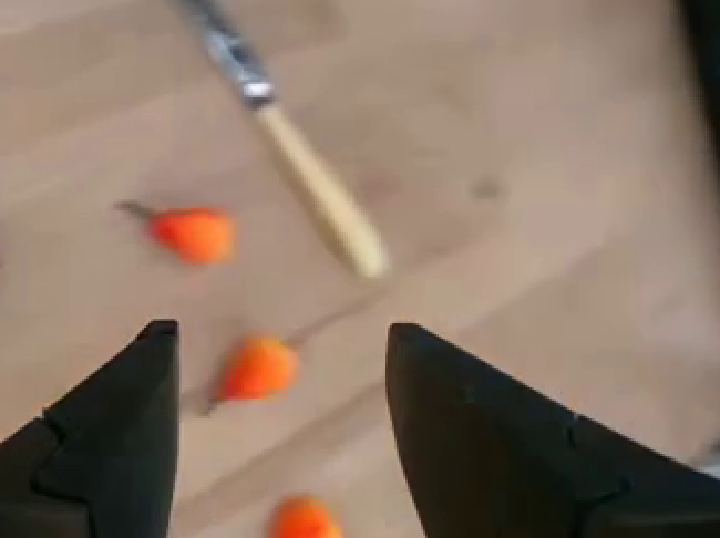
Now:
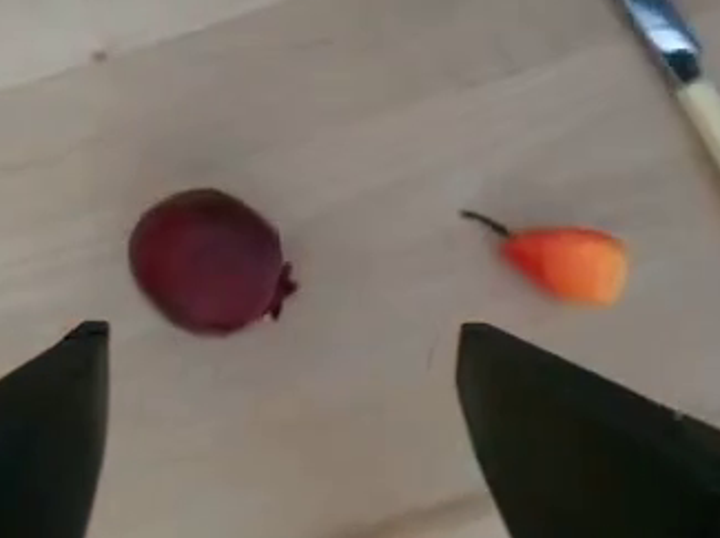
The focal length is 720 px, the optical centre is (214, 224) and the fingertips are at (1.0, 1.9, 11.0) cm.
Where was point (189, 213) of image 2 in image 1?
out of view
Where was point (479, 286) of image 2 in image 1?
[137, 256]
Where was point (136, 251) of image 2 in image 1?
out of view
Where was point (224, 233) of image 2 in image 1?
out of view
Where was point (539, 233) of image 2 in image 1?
[172, 215]
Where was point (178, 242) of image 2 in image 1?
out of view
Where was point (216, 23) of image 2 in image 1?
out of view
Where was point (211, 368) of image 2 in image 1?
out of view
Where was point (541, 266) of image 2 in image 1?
[178, 239]
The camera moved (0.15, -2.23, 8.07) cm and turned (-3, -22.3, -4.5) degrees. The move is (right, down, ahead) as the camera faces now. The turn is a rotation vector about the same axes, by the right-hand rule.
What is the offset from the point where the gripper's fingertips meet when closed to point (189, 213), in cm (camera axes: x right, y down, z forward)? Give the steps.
Same point in image 1: out of view, so can't triangulate
Estimated depth ≈ 21.5 cm
Right of the camera = (x − centre x) × depth / focal length = (189 − 214) × 21.5 / 720 = -0.7 cm
Down from the camera = (y − centre y) × depth / focal length = (213 − 224) × 21.5 / 720 = -0.3 cm
From the fingertips = (right, down, depth) − fingertips = (-0.7, -0.3, 21.5) − (1.0, 1.9, 11.0) = (-1.7, -2.2, 10.5) cm
Would closing now pinch that exact spot? no
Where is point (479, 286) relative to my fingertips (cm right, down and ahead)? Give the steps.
Same point in image 1: (137, 256)
Lens distortion: small
Corrected for the turn = (137, 256) rotated by (3, 22.3, 4.5) degrees = (422, 223)
Parallax in y = 223 − 286 = -63 px
Pixels from centre = 223 − 224 = -1 px
Depth = (focal length × move down − pixels from centre × move ahead) / parallax = (720 × (-2.23) − (-1) × 8.07) / (-63) = (-1605.6 − (-8.07)) / (-63) = -1597.53 / (-63) = 25.4 cm
Right of the camera = (x − centre x) × depth / focal length = (479 − 214) × 25.4 / 720 = 9.3 cm
Down from the camera = (y − centre y) × depth / focal length = (286 − 224) × 25.4 / 720 = 2.2 cm
From the fingertips = (right, down, depth) − fingertips = (9.3, 2.2, 25.4) − (1.0, 1.9, 11.0) = (8.3, 0.3, 14.4) cm
Would closing now pinch that exact spot? no
